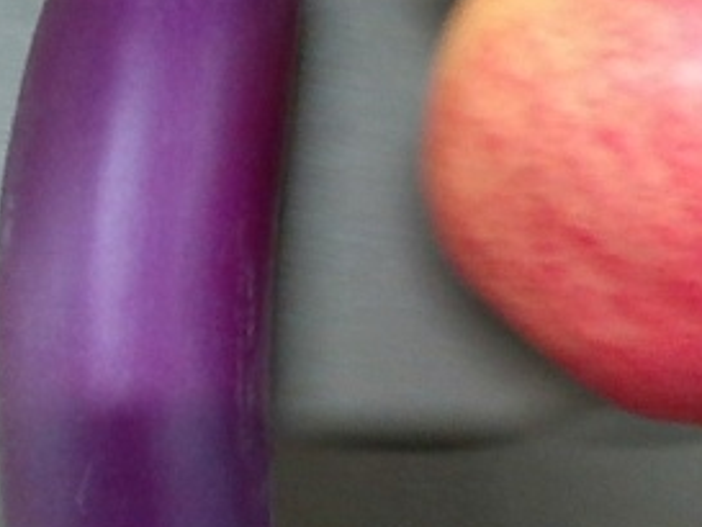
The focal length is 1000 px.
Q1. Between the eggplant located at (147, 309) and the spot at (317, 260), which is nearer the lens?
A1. The eggplant located at (147, 309).

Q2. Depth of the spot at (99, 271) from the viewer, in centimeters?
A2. 11.4 centimeters.

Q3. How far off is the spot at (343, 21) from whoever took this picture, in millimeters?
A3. 169 millimeters.

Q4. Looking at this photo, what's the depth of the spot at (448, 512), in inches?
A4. 6.5 inches.

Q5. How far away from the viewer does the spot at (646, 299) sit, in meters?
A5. 0.112 meters.

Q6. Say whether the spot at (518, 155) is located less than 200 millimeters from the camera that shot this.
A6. Yes.

